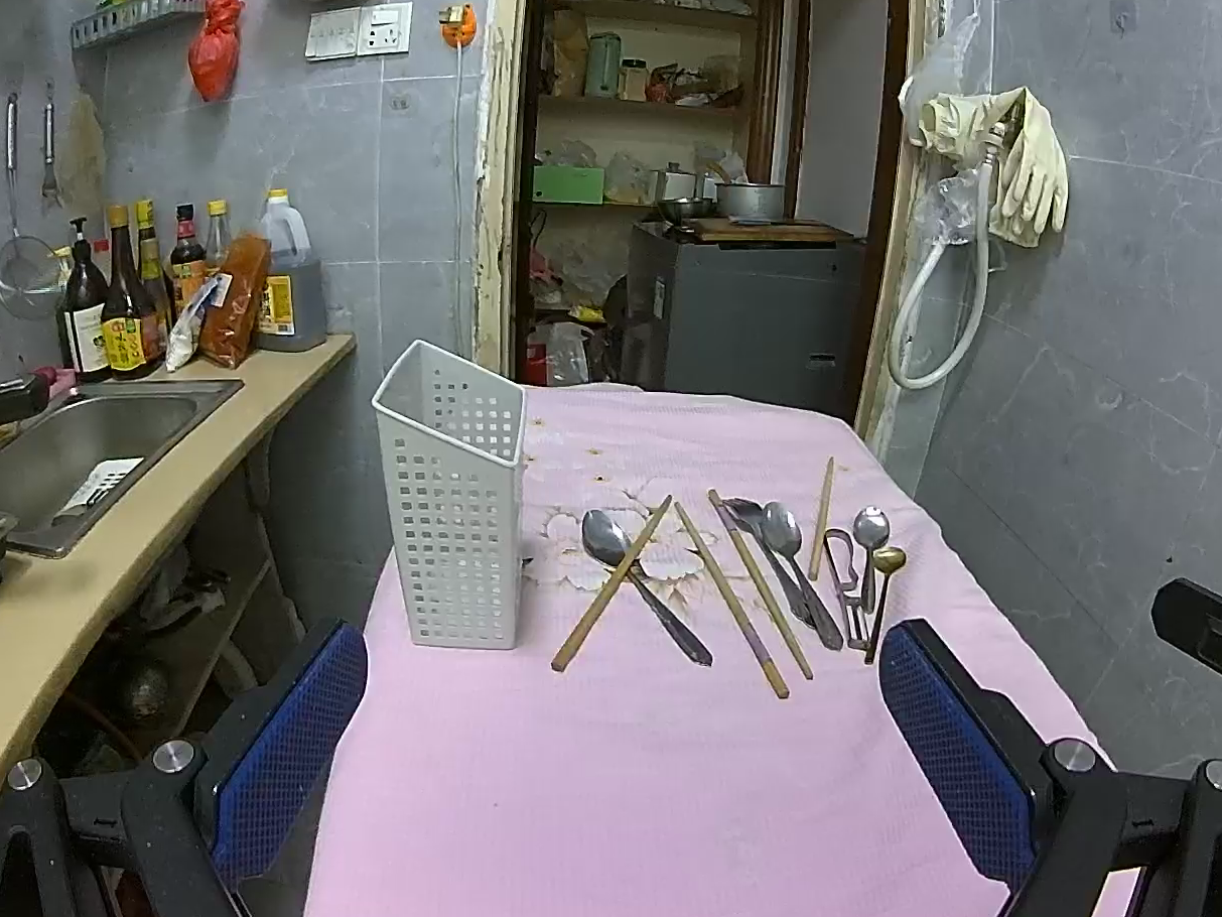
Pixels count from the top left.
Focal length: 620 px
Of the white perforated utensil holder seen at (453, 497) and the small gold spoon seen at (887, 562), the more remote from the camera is the small gold spoon.
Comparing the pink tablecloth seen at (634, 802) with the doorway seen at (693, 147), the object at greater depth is the doorway.
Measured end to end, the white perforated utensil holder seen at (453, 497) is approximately 19.5 cm.
